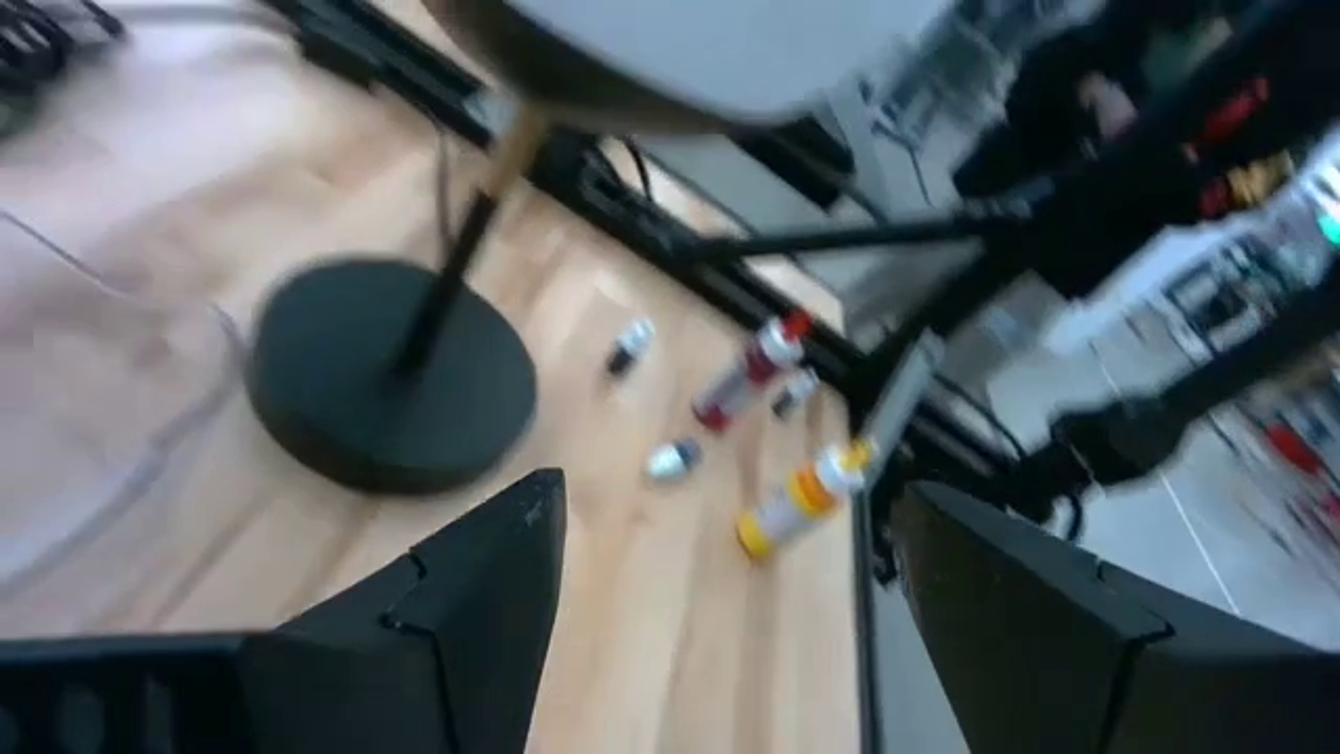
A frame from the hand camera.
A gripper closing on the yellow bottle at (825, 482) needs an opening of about 33 millimeters.
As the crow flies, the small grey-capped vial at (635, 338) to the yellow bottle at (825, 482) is 168 millimeters.
